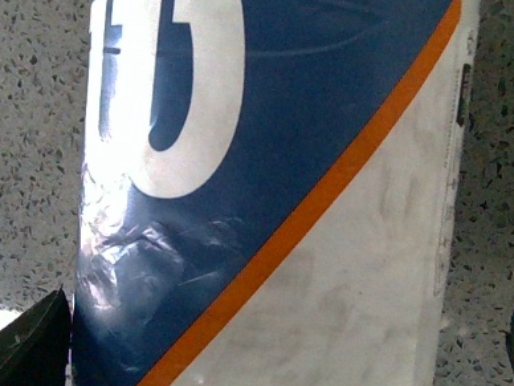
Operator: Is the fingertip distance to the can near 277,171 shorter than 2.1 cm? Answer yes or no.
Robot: No
